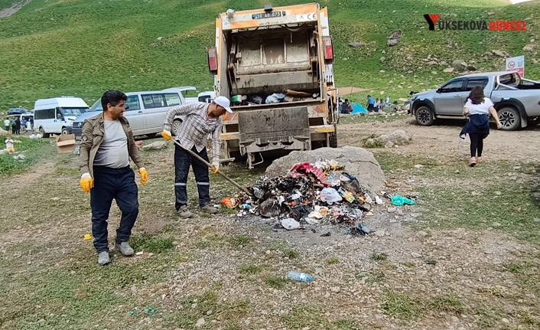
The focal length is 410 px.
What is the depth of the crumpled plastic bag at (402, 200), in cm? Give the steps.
Opposite edges: (390, 200), (415, 200)
True span ≈ 29.6 cm
Apparent span = 415 - 390 = 25 px
Distance from the camera = focal length * true span / apparent span = 410 * 29.6 / 25 = 485.4 cm
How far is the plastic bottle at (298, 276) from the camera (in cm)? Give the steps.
Opposite edges: (287, 274), (312, 279)
True span ≈ 20.6 cm
Apparent span = sqrt((312 - 287)^2 + (279 - 274)^2) = 25 px
Distance from the camera = focal length * true span / apparent span = 410 * 20.6 / 25 = 337.8 cm
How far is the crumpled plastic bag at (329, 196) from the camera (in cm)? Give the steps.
Opposite edges: (319, 197), (342, 197)
True span ≈ 26.4 cm
Apparent span = 342 - 319 = 23 px
Distance from the camera = focal length * true span / apparent span = 410 * 26.4 / 23 = 470.6 cm
